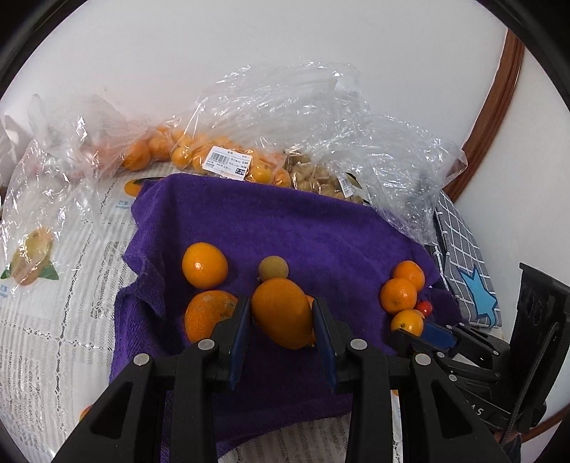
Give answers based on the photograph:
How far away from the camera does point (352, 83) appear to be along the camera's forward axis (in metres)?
0.306

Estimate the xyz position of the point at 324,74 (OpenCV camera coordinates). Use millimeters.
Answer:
(53, -210, 204)

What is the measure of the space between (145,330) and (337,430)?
0.483 ft

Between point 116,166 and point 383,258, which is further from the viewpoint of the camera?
point 383,258

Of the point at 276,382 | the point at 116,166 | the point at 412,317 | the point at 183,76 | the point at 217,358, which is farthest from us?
the point at 183,76

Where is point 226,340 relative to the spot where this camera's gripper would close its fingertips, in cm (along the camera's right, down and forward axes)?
(-2.2, 0.2, -5.1)

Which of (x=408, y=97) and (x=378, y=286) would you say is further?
(x=408, y=97)

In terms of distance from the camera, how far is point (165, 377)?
0.201 feet

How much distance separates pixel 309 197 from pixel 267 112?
6.00 inches

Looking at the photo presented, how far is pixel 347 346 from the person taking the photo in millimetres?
76

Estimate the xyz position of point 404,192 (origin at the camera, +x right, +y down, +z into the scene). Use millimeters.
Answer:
(197, -87, 306)

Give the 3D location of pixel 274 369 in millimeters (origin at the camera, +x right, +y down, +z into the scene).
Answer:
(-5, 84, 134)

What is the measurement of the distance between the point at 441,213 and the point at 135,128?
51.8 cm

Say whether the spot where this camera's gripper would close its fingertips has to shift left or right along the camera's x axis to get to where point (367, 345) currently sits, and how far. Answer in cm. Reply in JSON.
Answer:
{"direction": "right", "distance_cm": 3.3}

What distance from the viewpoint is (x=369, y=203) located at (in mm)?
288

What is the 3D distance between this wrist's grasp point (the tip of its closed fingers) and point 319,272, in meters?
0.090

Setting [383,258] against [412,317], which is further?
[383,258]

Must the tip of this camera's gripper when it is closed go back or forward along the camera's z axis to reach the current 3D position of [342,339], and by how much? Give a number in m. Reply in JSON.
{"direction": "back", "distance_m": 0.049}

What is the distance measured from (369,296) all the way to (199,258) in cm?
17.0

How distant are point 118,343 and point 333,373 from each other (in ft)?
0.367

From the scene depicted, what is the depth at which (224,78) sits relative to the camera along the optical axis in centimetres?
23.0

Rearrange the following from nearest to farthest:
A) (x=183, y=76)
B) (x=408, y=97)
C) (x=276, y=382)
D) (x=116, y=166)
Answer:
(x=276, y=382), (x=116, y=166), (x=183, y=76), (x=408, y=97)

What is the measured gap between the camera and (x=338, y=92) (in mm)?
302

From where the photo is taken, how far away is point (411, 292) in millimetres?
188

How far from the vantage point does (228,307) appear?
124mm

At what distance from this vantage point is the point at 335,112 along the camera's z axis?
292mm

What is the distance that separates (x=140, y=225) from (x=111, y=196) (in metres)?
0.098
